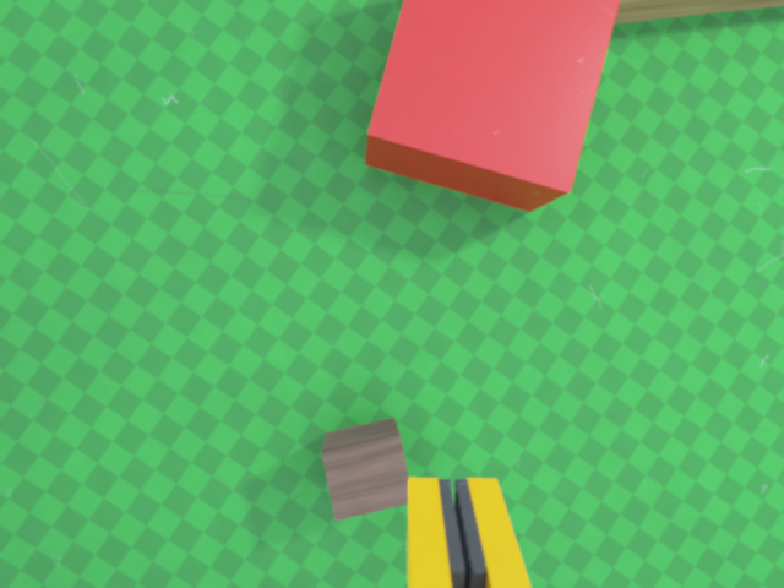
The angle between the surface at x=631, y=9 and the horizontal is 90°.
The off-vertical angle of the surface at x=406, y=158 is 0°.
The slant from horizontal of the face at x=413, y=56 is 0°.
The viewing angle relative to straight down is 4°.
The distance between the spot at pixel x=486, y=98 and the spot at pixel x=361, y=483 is 144 mm.
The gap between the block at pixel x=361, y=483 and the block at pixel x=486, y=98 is 99 mm.
